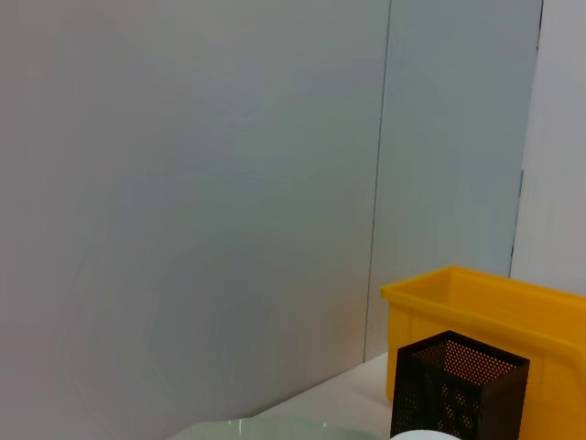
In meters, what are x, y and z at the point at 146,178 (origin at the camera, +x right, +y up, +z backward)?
(-0.104, 0.033, -0.416)

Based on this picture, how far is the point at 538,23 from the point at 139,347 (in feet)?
2.567

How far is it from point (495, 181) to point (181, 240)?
57.3 cm

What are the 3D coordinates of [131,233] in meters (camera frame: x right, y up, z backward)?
(-0.115, -0.008, -0.415)

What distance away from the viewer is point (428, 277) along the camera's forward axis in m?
0.601

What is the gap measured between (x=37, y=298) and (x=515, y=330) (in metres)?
0.363

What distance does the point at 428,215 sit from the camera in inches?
28.36

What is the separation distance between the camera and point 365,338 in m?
0.659

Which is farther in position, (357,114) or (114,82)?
(357,114)

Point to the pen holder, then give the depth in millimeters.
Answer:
[458, 390], 393 millimeters

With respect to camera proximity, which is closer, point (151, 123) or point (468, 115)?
point (151, 123)

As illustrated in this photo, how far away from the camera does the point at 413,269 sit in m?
0.715

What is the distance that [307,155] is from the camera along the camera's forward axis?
53.5 centimetres

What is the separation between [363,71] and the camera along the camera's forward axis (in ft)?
1.898

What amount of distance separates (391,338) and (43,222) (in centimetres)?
34.2

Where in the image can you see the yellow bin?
(494, 313)

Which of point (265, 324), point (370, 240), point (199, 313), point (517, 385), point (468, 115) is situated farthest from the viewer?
point (468, 115)

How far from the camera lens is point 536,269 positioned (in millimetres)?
929

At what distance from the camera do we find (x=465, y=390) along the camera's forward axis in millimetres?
390
